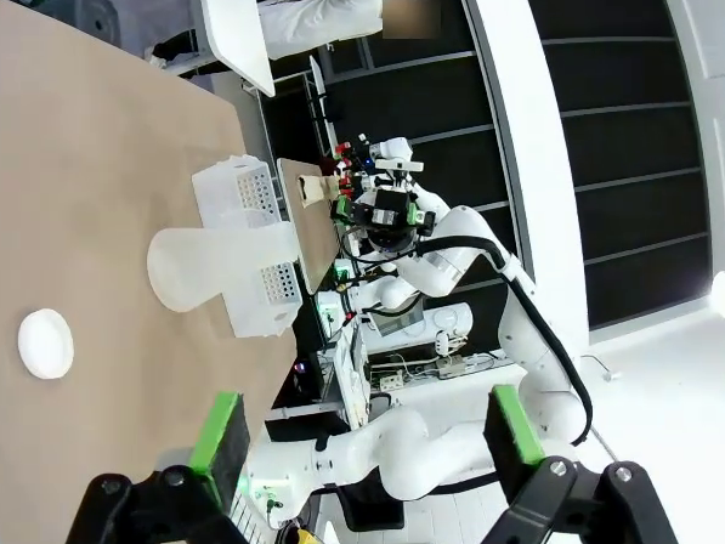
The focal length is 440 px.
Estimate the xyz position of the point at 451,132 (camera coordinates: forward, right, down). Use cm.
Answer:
(417.1, 87.9, -138.7)

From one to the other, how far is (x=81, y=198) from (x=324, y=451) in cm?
69.8

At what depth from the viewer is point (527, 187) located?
13.632ft

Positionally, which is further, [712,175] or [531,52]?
[712,175]

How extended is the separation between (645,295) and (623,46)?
3.05 m

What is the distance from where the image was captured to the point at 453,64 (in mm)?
3968

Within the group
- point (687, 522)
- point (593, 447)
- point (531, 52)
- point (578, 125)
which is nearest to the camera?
point (687, 522)

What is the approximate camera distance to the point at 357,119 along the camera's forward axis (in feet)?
13.57

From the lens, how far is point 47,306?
29.0cm

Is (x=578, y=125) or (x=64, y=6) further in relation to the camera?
(x=578, y=125)

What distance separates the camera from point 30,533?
7.82 inches

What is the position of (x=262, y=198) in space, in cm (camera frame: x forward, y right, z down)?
(81.6, -19.0, -14.0)

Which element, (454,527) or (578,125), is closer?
(454,527)

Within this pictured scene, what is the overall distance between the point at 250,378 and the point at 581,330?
480.7 cm

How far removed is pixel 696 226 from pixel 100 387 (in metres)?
6.25

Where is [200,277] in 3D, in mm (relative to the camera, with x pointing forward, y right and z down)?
(485, -187, 6)

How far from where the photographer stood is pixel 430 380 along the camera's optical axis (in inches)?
199.68

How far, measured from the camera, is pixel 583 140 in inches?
164.27

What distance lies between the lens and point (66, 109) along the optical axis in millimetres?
339

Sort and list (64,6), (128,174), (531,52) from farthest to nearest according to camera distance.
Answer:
(531,52) > (64,6) > (128,174)

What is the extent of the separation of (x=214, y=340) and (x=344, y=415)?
1.74 m

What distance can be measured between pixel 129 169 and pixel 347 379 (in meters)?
1.80

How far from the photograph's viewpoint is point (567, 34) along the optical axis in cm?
384.9
